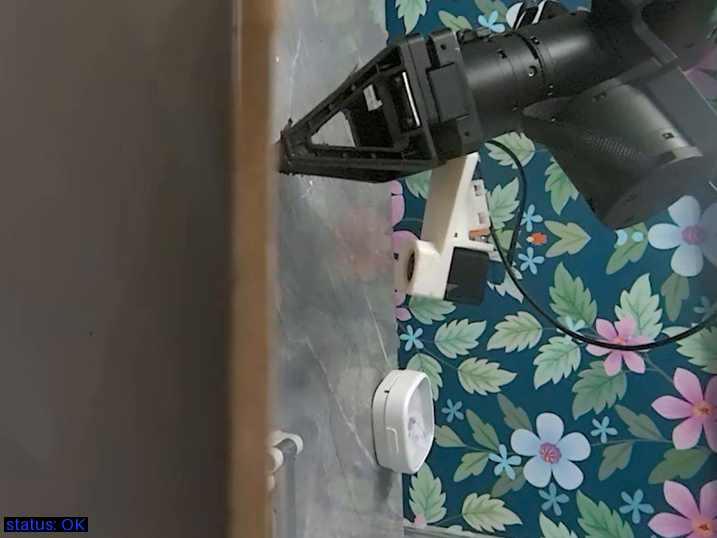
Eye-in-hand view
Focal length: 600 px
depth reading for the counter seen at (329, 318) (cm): 55.1
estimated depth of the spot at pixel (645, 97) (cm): 33.9
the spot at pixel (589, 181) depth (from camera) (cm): 35.6
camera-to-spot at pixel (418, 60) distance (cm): 32.3
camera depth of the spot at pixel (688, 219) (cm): 79.1
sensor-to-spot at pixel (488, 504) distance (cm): 86.2
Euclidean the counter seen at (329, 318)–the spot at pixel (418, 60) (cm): 27.8
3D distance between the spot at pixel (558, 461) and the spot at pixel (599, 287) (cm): 21.7
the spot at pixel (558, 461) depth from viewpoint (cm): 83.8
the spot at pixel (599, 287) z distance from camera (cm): 81.7
